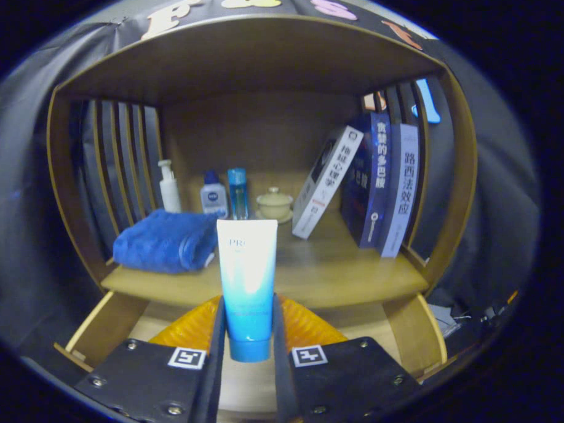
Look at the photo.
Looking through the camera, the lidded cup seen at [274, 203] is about 424 mm away.
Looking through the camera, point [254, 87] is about 389 mm away.
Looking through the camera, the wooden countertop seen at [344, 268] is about 299 mm away.
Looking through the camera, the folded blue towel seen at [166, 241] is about 263 mm away.
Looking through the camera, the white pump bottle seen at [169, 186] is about 407 mm away.
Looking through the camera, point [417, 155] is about 244 mm away.
